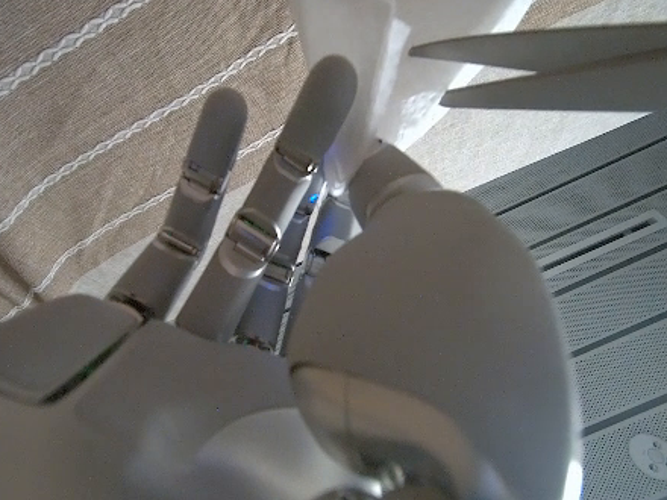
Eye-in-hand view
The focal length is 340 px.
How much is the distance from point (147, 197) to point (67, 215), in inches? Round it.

approx. 5 inches

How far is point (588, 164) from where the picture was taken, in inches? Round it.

approx. 62 inches

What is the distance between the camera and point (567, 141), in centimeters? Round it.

approx. 79 centimeters

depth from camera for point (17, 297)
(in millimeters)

approx. 552 millimeters

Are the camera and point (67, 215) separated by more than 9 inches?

yes

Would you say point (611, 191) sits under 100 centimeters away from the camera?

no

